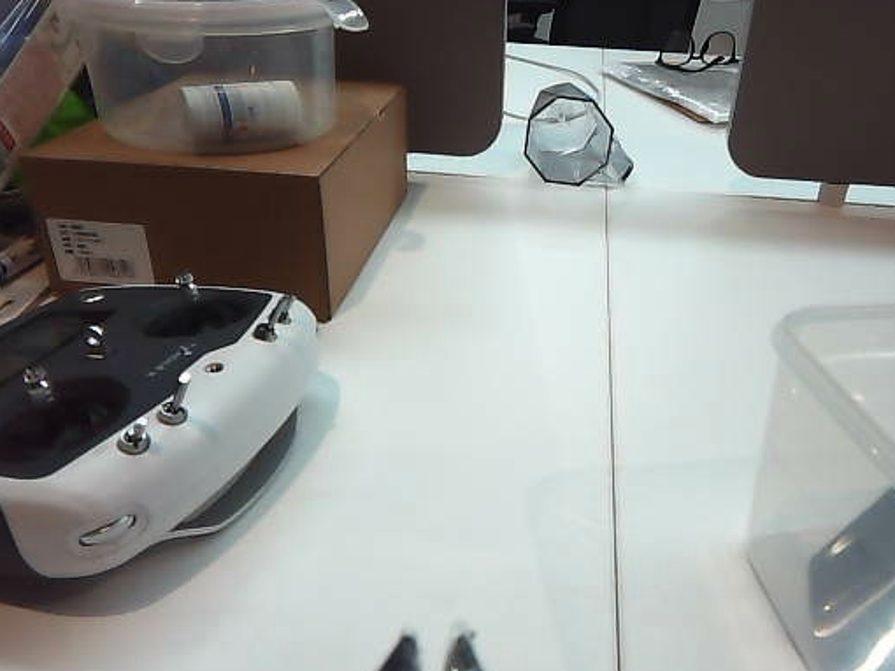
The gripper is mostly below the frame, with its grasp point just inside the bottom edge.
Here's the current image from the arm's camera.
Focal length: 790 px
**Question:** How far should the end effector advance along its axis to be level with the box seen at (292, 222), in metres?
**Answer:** 0.37 metres or so.

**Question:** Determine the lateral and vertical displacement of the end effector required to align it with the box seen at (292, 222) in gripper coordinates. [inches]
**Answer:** Move 5 inches to the left and 3 inches down.

